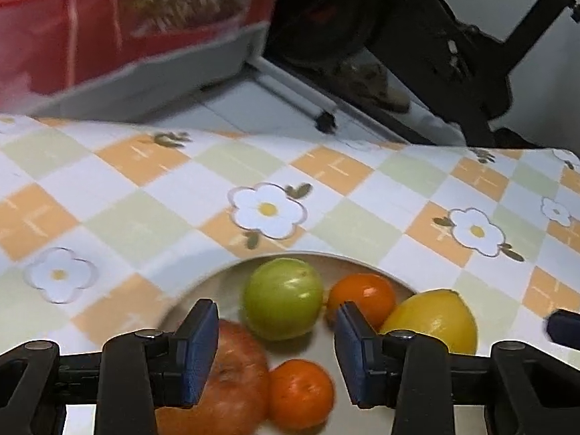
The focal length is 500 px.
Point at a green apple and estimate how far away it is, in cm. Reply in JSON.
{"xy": [285, 290], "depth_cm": 26.2}
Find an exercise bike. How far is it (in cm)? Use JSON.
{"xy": [337, 9], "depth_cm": 124.0}
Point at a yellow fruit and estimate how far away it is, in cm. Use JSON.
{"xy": [437, 314], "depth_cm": 25.2}
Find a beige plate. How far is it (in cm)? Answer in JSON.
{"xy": [348, 428], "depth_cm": 25.1}
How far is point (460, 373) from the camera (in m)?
0.096
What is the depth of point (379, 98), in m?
1.383
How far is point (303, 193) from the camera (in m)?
0.392
